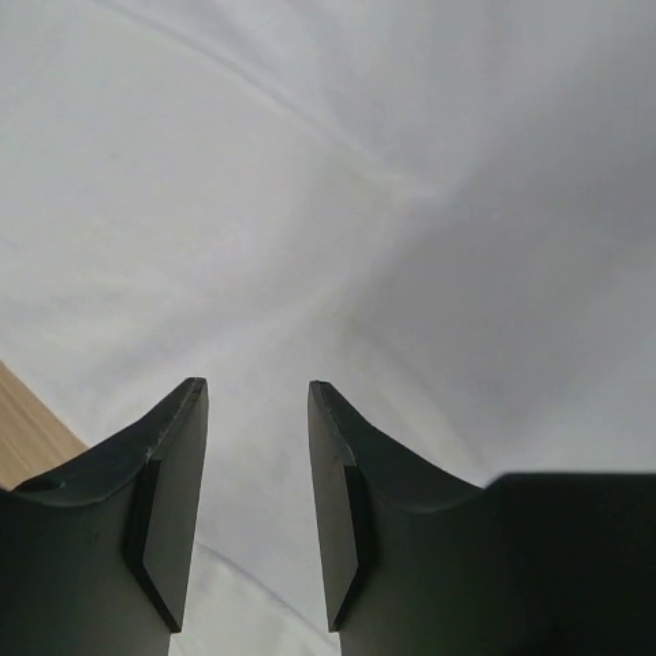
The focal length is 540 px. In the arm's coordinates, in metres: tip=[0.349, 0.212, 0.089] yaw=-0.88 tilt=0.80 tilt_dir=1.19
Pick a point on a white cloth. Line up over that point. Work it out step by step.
White cloth: pixel (418, 204)
Spot straight below the gripper: (341, 340)
Offset right in the picture ≈ 0.028 m
Offset up in the picture ≈ 0.053 m
Picture right, in the arm's axes = (cos(yaw), sin(yaw)) = (cos(-0.88), sin(-0.88)) = (0.637, -0.771)
Picture up, in the arm's axes = (-sin(yaw), cos(yaw)) = (0.771, 0.637)
Move = offset right * picture right + offset up * picture up = 0.028 * (0.637, -0.771) + 0.053 * (0.771, 0.637) = (0.059, 0.012) m
New position = tip + move = (0.349, 0.212) + (0.059, 0.012) = (0.408, 0.224) m
Distance to move = sqrt(0.059^2 + 0.012^2) = 0.060 m
Lined up before moving (within 0.02 m)? 0.060 >= 0.02, so no
